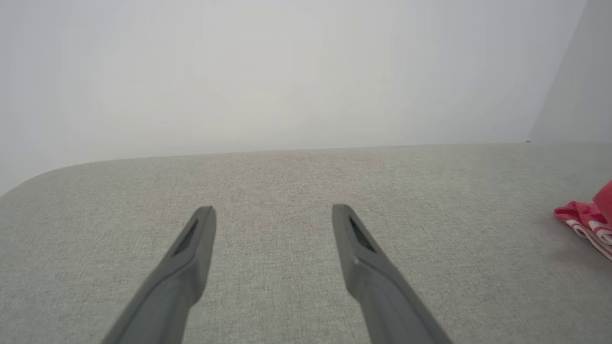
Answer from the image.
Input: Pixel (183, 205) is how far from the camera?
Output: about 30.4 centimeters
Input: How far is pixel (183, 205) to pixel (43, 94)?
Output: about 42.1 centimeters
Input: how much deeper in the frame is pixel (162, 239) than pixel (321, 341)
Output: about 7.1 centimeters
